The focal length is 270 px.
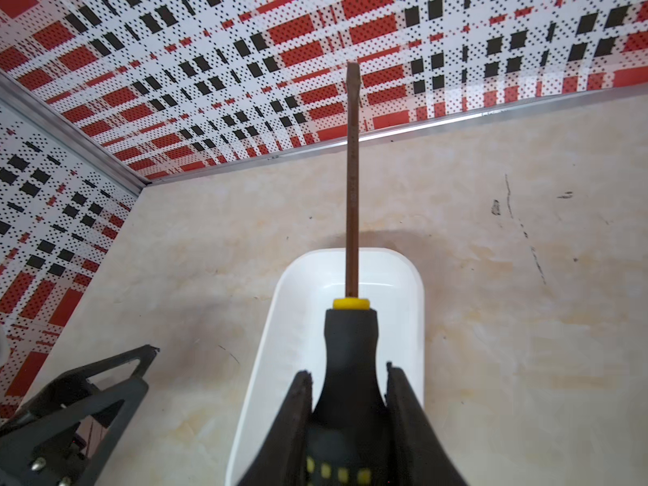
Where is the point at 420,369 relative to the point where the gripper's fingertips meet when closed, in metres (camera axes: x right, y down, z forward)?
(0.072, 0.047, 0.121)

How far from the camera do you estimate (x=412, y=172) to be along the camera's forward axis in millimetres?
390

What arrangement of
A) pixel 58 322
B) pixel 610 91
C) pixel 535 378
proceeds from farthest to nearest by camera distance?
1. pixel 58 322
2. pixel 610 91
3. pixel 535 378

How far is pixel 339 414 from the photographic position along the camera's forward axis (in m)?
0.073

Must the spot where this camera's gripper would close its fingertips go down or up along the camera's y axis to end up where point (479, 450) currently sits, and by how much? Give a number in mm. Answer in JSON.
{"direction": "down", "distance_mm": 118}

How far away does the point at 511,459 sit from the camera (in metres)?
0.215

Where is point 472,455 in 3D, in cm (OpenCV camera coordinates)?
(12.8, 17.1, 22.7)

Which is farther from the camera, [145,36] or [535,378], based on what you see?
[145,36]

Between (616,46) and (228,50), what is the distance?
533 millimetres

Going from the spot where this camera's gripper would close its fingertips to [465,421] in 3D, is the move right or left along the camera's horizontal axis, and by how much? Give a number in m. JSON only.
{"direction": "right", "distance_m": 0.121}

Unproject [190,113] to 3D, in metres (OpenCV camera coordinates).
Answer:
(-0.250, -0.231, 0.536)

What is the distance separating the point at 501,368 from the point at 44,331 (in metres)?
0.771

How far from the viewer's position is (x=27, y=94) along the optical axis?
21.28 inches

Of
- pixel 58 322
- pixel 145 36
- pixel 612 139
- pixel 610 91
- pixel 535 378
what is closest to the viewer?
pixel 535 378

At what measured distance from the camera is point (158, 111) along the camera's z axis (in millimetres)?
544

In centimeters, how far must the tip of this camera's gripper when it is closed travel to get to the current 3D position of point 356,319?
2.6

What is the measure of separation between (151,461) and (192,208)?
1.268 ft

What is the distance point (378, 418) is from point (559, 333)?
0.866 ft

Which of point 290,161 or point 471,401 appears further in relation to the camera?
point 290,161

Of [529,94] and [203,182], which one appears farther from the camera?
[203,182]

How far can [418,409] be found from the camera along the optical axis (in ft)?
0.227

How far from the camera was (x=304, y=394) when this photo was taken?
80 millimetres

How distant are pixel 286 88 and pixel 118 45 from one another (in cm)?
25.9

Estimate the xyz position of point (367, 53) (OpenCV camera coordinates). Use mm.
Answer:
(65, -265, 395)

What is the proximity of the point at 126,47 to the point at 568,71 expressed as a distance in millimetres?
657

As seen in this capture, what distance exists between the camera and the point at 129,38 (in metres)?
0.431

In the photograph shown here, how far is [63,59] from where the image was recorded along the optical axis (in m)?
0.477
